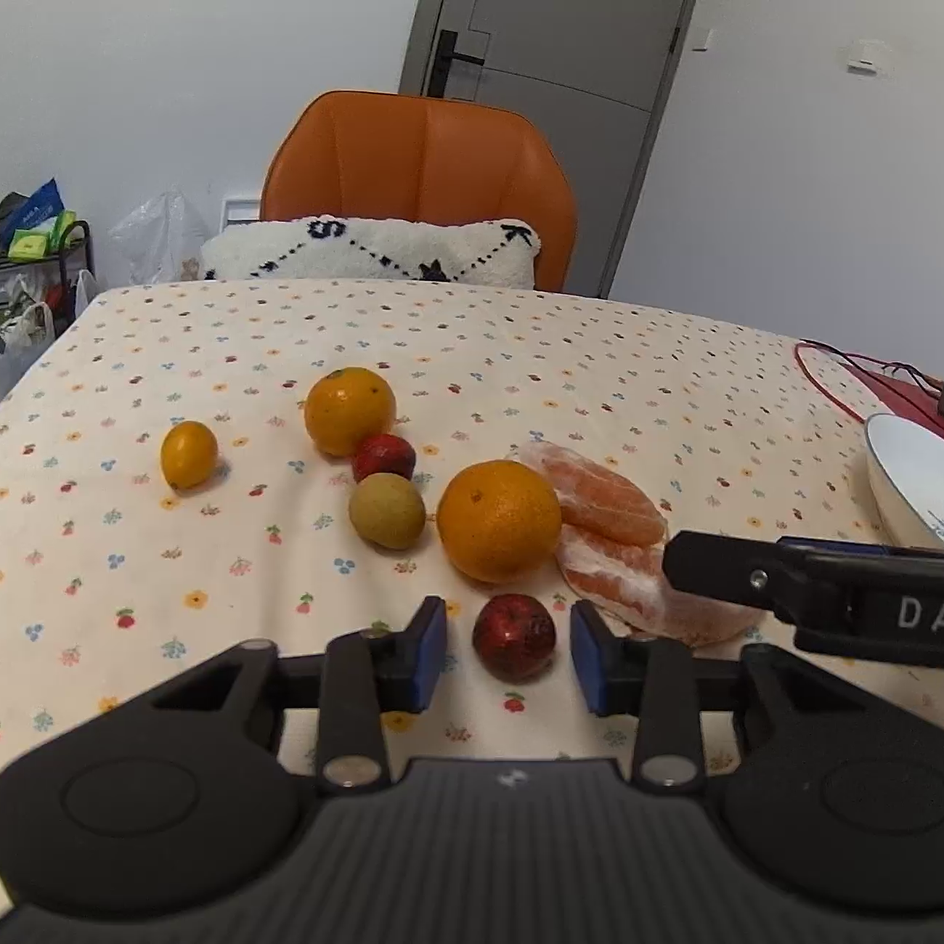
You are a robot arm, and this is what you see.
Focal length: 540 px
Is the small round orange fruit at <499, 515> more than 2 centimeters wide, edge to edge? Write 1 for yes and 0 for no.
1
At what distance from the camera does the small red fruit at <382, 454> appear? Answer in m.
roughly 0.199 meters
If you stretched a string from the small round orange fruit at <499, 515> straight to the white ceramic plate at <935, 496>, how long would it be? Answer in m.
roughly 0.358 meters
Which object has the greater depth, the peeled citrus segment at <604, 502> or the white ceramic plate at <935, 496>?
the white ceramic plate
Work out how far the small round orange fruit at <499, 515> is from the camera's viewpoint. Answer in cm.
roughly 17.1 centimeters
